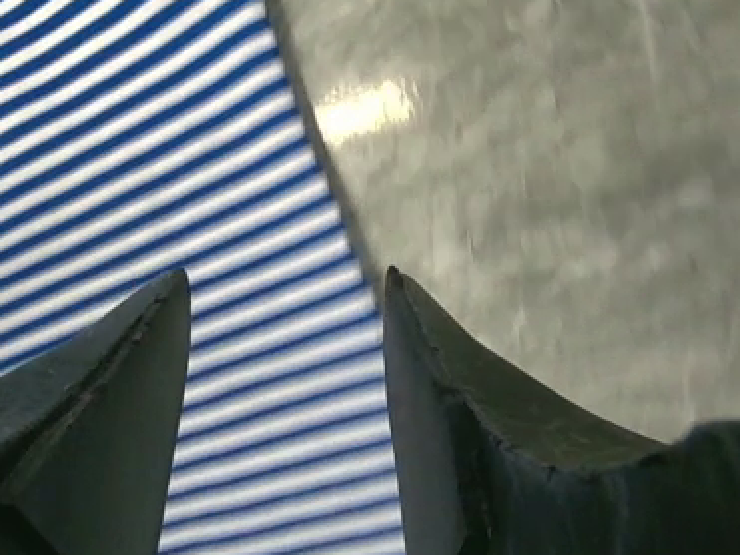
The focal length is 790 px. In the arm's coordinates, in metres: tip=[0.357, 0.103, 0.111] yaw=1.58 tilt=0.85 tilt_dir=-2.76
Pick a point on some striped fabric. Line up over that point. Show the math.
Striped fabric: pixel (30, 112)
Going straight down, the gripper lands at: (418, 225)
Gap right in the image ~ -0.143 m
Gap up in the image ~ 0.034 m
Image right, in the arm's axes = (cos(yaw), sin(yaw)) = (cos(1.58), sin(1.58)) = (-0.009, 1.000)
Image up, in the arm's axes = (-sin(yaw), cos(yaw)) = (-1.000, -0.009)
Move = gap right * image right + gap up * image up = -0.143 * (-0.009, 1.000) + 0.034 * (-1.000, -0.009) = (-0.033, -0.143) m
Target = tip + move = (0.357, 0.103) + (-0.033, -0.143) = (0.324, -0.040) m
Length of the move = sqrt((-0.033)**2 + (-0.143)**2) = 0.147 m
Lined up to begin with (within 0.02 m)? 0.147 >= 0.02, so no
